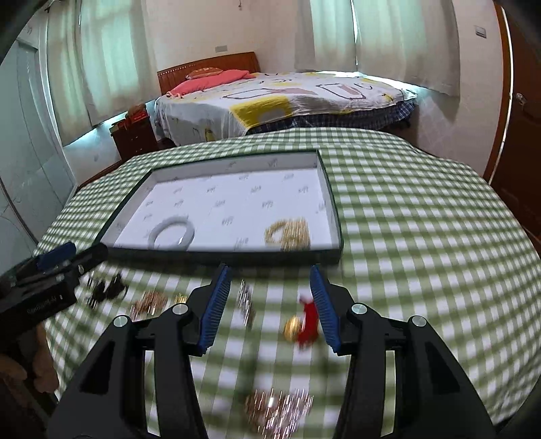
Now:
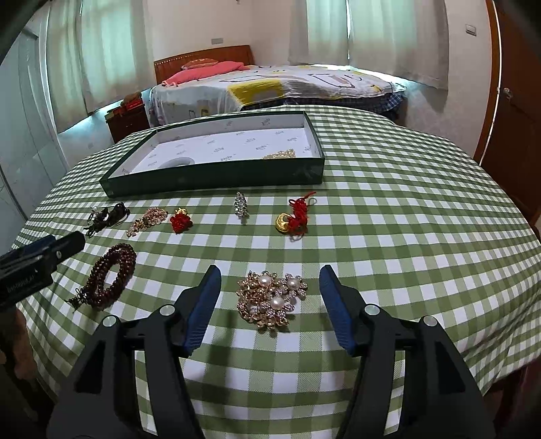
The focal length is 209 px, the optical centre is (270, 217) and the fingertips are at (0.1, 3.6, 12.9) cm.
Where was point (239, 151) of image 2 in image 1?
[242, 210]
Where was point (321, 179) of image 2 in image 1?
[336, 260]
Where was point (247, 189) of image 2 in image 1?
[252, 272]
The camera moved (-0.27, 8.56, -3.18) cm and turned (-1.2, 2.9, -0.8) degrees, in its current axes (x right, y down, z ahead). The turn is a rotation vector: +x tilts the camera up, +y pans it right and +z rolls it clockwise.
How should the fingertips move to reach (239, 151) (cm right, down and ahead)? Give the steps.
Same point in image 1: (242, 210)
Lens distortion: small
Without the rotation = (242, 210) rotated by (1.2, -2.9, 0.8) degrees = (231, 205)
Shift in y = 205 - 151 = 54 px
Pixels from centre = 205 - 217 = -12 px
Depth = (focal length * move down - pixels from centre * move ahead) / shift = (209 * 8.56 - (-12) * (-3.18)) / 54 = (1789.04 - 38.16) / 54 = 1750.88 / 54 = 32.4 cm
Right of the camera: about -5.1 cm
Down from the camera: about -10.7 cm
Offset = (right, down, depth) - fingertips = (-5.1, -10.7, 32.4) - (0.1, 3.6, 12.9) = (-5.2, -14.3, 19.5) cm
If I closed now, would that point be between the fingertips? no
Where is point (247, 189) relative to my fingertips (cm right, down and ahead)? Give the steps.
Same point in image 1: (252, 272)
Lens distortion: small
Without the rotation = (252, 272) rotated by (1.2, -2.9, 0.8) degrees = (241, 267)
Shift in y = 267 - 189 = 78 px
Pixels from centre = 267 - 217 = 50 px
Depth = (focal length * move down - pixels from centre * move ahead) / shift = (209 * 8.56 - 50 * (-3.18)) / 78 = (1789.04 - (-159)) / 78 = 1948.04 / 78 = 25.0 cm
Right of the camera: about -2.9 cm
Down from the camera: about -3.5 cm
Offset = (right, down, depth) - fingertips = (-2.9, -3.5, 25.0) - (0.1, 3.6, 12.9) = (-3.0, -7.1, 12.1) cm
If I closed now, would that point be between the fingertips? no
